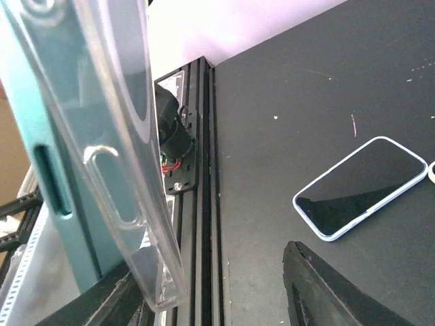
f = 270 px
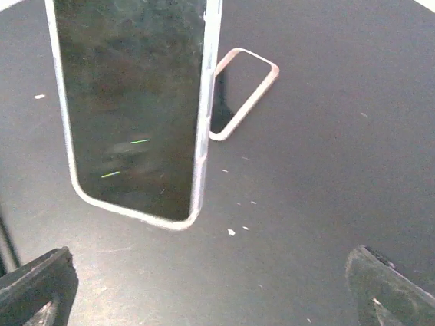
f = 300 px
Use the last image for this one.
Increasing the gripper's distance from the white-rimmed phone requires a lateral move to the right.
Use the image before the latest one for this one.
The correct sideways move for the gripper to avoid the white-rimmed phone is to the left.
